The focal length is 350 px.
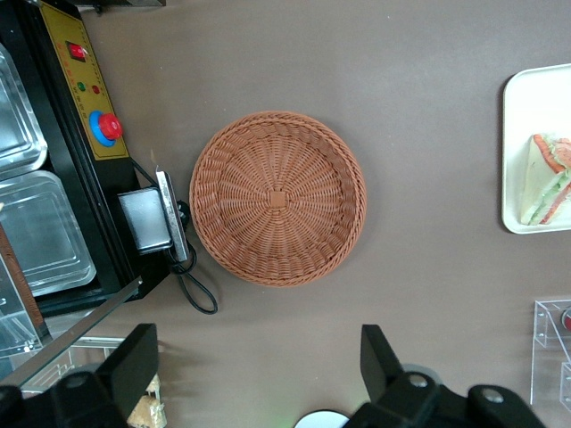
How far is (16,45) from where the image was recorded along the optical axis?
45.0cm

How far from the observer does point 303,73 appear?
0.566 metres

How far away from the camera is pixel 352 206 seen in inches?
22.22

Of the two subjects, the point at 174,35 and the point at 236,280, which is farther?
the point at 236,280

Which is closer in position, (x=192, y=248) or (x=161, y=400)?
(x=192, y=248)

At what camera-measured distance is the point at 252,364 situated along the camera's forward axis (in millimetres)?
703

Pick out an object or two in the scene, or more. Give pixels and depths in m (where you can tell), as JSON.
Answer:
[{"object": "looped cable", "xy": [192, 284]}, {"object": "cream tray", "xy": [522, 116], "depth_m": 0.550}, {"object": "wrapped triangular sandwich", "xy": [548, 179], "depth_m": 0.498}, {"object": "round reddish-brown wicker basket", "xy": [277, 197], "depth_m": 0.599}]

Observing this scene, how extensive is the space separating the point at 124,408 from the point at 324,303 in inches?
22.15

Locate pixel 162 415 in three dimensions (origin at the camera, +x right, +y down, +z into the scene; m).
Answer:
(-0.262, 0.411, 0.719)

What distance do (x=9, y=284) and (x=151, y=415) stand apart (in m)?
0.447

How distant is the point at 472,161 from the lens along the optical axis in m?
0.575

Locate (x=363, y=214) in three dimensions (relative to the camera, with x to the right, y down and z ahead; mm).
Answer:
(121, -7, 553)

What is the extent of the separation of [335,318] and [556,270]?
1.308 feet

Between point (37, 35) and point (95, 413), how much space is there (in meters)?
0.551

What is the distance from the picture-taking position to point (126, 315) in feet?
2.305

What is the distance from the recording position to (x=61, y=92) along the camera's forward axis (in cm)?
47.6

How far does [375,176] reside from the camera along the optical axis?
59.4cm

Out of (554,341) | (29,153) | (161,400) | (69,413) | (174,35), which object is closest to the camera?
(69,413)
